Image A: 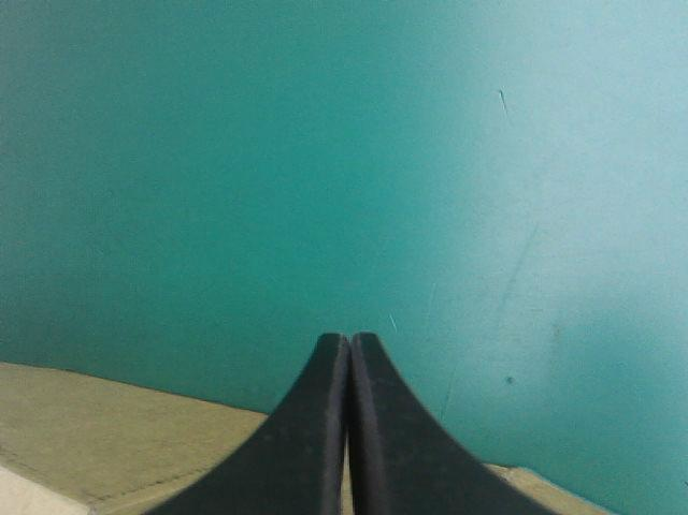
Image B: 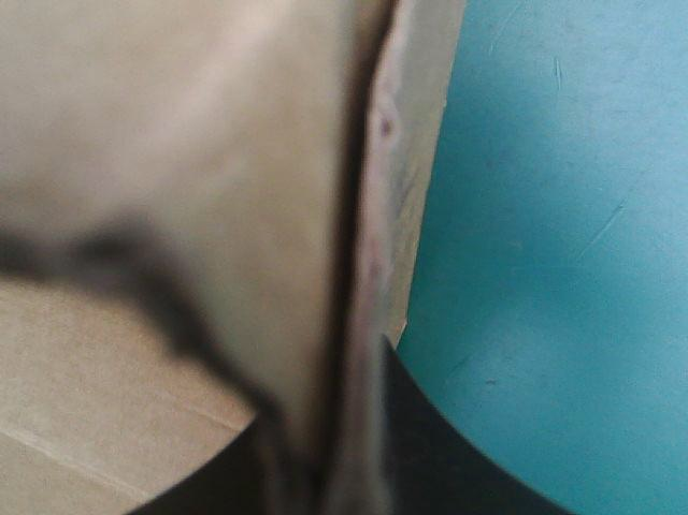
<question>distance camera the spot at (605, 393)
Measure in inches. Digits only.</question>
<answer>7.5</answer>
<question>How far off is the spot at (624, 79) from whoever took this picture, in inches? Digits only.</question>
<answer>7.1</answer>
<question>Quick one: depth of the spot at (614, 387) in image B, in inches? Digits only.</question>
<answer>7.5</answer>
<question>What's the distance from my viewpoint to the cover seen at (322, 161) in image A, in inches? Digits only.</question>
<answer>14.9</answer>
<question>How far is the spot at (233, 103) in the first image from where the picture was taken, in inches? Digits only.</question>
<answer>16.4</answer>
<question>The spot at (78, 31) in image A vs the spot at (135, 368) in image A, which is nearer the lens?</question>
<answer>spot at (135, 368) in image A</answer>
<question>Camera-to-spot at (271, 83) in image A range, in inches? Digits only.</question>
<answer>16.2</answer>
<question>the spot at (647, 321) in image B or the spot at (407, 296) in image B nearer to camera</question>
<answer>spot at (647, 321) in image B</answer>
